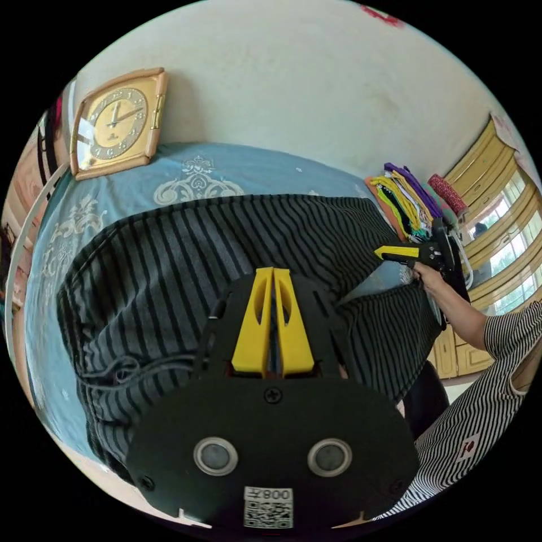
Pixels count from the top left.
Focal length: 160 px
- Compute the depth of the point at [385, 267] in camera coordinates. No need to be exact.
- Maybe 0.46 m.
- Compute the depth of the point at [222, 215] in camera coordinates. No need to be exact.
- Maybe 0.30 m.
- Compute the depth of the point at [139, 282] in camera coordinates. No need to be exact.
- Maybe 0.20 m.
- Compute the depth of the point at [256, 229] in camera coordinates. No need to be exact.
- Maybe 0.32 m.
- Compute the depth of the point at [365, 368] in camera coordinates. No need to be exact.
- Maybe 0.27 m.
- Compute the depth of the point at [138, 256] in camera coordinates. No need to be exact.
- Maybe 0.21 m.
